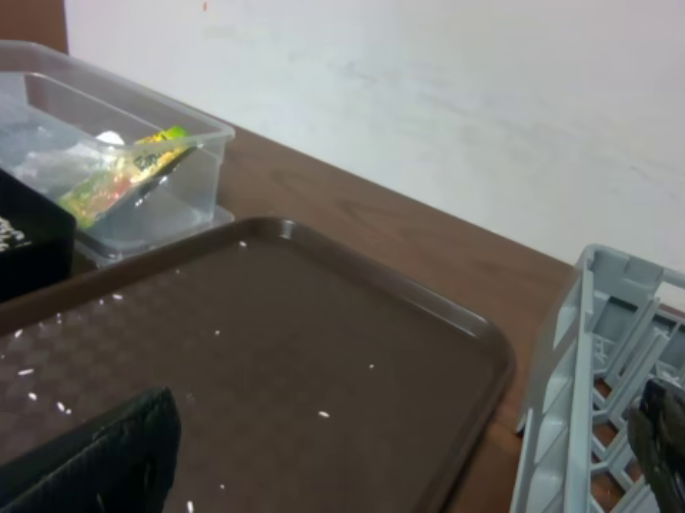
[request] Determine the axial distance between the fingertips and the brown tray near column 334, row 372.
[A] 197 millimeters
[B] 358 millimeters
[reply] A
[request] Left of the end effector or right of it, where's the brown tray?
[A] left
[B] right
[reply] A
